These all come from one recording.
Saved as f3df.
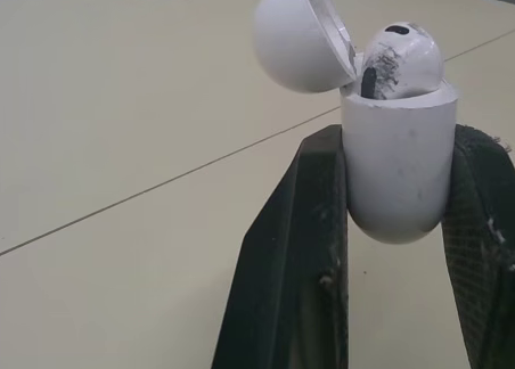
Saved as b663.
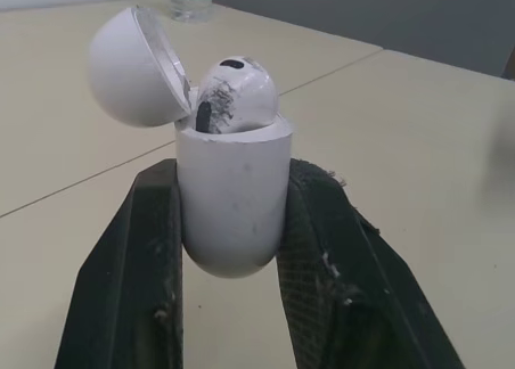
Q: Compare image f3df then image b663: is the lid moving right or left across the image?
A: Left
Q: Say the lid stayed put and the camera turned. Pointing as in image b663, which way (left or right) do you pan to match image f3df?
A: Left
